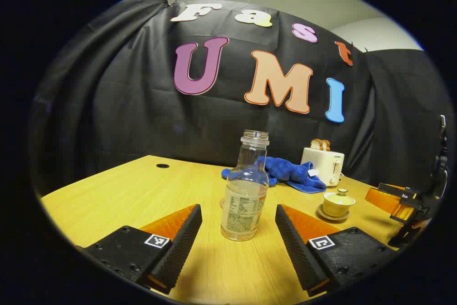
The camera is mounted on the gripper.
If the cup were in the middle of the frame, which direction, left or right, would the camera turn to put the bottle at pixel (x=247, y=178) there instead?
left
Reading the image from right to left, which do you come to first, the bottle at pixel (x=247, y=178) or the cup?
the cup
